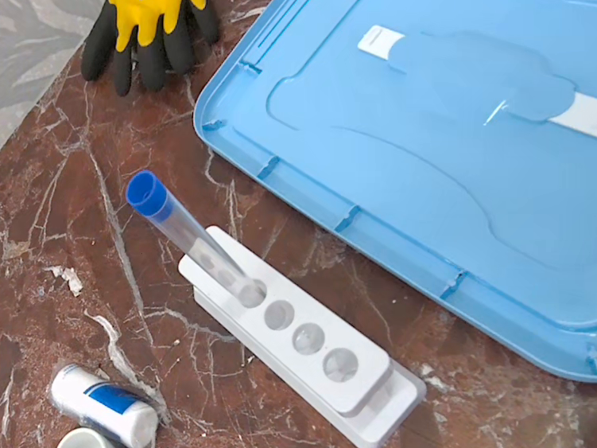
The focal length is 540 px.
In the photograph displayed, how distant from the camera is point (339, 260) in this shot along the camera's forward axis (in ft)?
1.225

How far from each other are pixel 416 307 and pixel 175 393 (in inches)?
6.38

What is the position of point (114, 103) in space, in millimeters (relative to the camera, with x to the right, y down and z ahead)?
(-180, -111, 522)

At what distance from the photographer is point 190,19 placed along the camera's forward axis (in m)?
0.527

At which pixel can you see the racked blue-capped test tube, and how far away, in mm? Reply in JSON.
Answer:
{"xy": [194, 240], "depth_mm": 262}

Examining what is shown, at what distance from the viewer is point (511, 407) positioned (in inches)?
12.11

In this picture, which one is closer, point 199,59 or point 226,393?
point 226,393

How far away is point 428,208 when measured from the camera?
1.202 ft

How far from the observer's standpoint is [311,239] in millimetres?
386

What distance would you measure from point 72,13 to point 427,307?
54.3 cm

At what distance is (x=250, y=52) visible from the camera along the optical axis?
18.70 inches

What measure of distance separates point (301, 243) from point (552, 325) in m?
0.145

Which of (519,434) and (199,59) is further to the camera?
(199,59)

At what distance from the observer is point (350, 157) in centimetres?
40.0

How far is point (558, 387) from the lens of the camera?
30.8 cm

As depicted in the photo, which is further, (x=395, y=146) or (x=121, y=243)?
(x=121, y=243)

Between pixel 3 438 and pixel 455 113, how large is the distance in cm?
39.9

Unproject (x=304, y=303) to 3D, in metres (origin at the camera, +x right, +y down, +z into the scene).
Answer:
(0.001, 0.042, 0.311)
